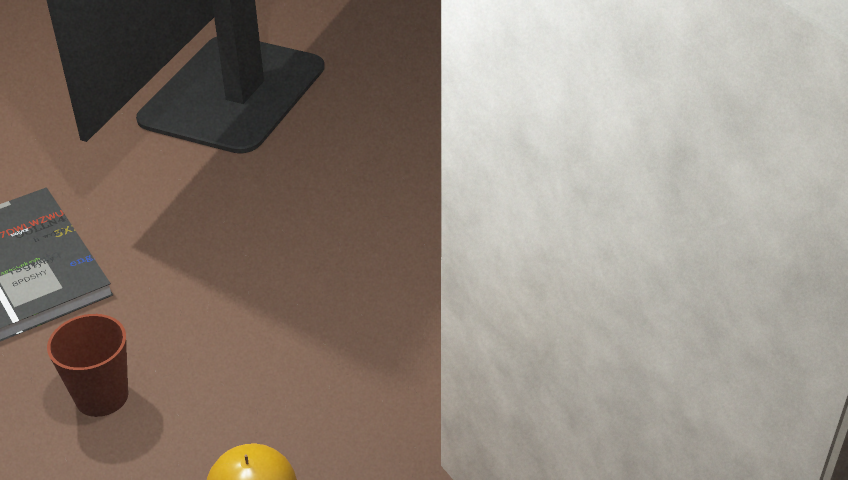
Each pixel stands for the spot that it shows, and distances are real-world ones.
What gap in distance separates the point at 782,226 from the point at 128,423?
0.736 metres

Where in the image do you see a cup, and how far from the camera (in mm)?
(87,350), 1175 mm

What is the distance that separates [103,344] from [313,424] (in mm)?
217

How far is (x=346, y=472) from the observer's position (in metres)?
1.112

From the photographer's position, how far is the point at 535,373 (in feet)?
2.924

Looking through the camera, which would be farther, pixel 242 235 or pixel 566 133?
pixel 242 235

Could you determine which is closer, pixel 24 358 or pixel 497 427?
pixel 497 427

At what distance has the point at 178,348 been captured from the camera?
122.9 cm

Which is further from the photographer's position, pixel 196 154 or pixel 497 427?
pixel 196 154

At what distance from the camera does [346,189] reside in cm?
141.6

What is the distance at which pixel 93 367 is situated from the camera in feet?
3.631

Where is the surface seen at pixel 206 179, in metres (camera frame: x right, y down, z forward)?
(-0.254, -0.071, 1.431)

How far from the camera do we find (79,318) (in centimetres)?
115.4

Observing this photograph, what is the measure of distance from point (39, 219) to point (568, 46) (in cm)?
83.2

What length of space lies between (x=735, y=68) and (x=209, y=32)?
118.2cm

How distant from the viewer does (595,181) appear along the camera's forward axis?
730 mm

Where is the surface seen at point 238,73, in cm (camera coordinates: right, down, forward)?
(-22.6, -20.3, 149.7)

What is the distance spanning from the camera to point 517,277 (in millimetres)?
857
